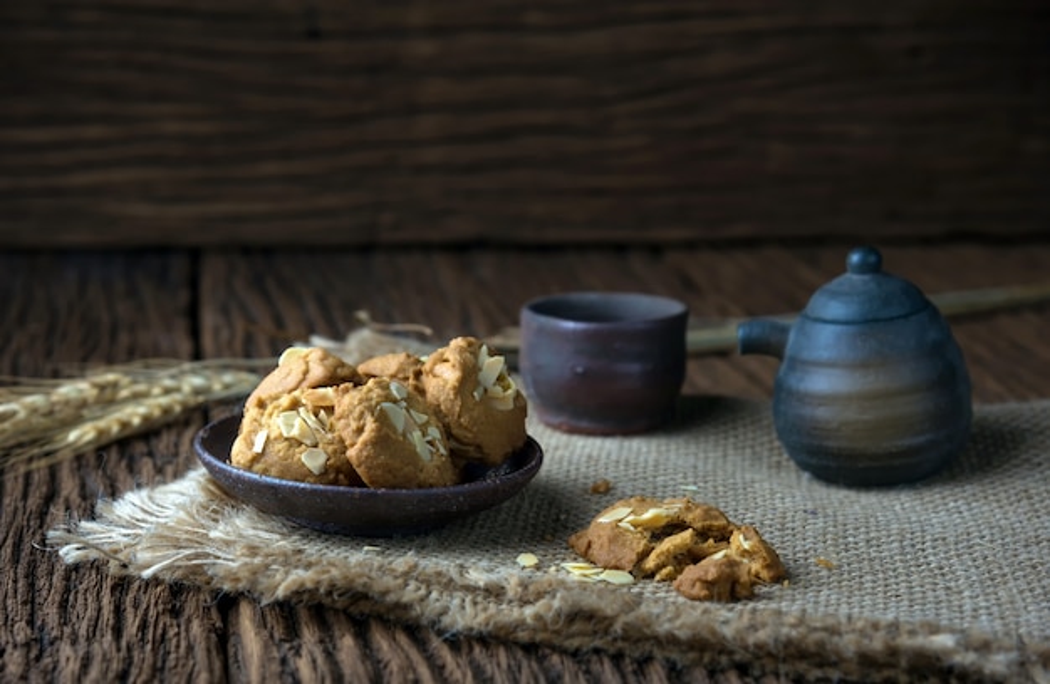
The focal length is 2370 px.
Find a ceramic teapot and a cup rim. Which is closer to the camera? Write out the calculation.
Ceramic teapot: pixel (866, 379), depth ≈ 86.6 cm
Cup rim: pixel (606, 307), depth ≈ 98.0 cm
Depths: 86.6 < 98.0
Closer: ceramic teapot
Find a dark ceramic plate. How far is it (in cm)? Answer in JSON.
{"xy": [364, 500], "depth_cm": 78.1}
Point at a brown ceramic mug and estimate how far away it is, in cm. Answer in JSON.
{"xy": [602, 361], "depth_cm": 93.6}
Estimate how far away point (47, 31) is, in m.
1.263
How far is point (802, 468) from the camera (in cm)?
89.4
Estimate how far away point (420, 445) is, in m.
0.792
